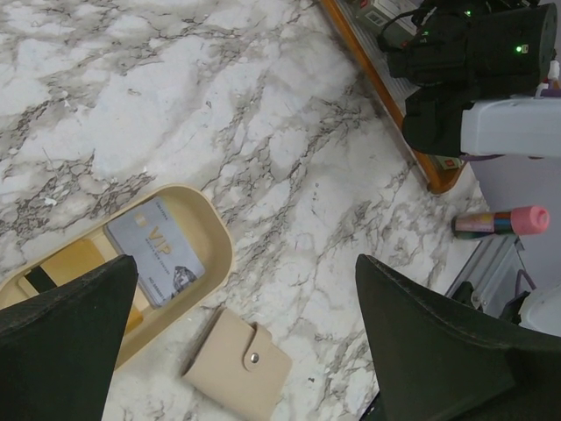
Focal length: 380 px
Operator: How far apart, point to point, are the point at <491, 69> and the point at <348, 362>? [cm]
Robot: 36 cm.
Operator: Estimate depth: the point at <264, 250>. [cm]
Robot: 42 cm.
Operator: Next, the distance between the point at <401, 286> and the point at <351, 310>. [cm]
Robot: 40 cm.
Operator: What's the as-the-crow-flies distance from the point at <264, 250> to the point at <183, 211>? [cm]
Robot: 11 cm.
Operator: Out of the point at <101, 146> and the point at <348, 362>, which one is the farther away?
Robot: The point at <348, 362>.
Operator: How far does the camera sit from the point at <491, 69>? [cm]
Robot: 36 cm.
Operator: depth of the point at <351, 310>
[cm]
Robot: 49 cm.
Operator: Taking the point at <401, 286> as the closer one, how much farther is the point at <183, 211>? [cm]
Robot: 25 cm.
